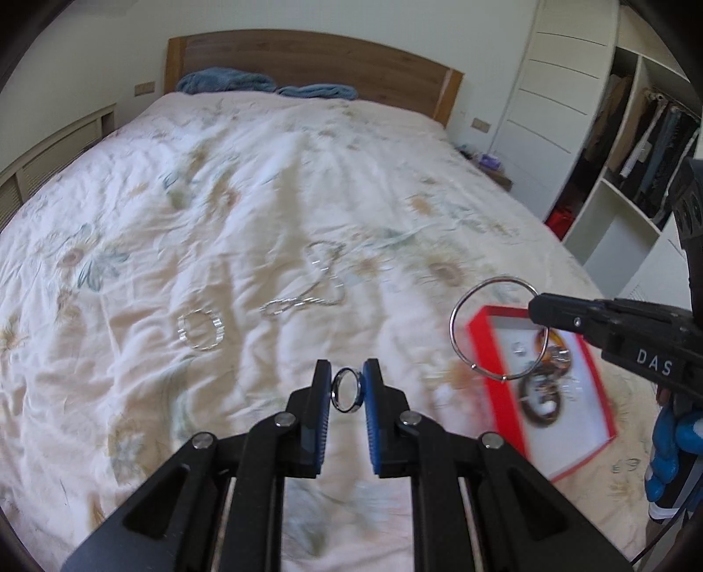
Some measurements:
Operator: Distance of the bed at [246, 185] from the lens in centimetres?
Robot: 41.1 centimeters
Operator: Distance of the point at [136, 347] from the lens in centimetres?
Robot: 17.7 centimeters
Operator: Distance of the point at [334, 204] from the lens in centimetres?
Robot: 42.2 centimeters
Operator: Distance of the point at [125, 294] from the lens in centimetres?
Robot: 20.8 centimeters
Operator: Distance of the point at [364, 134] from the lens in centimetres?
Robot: 85.5 centimeters
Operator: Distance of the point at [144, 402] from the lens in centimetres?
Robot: 15.0 centimeters
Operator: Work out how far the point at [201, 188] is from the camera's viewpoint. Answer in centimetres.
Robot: 38.2 centimeters
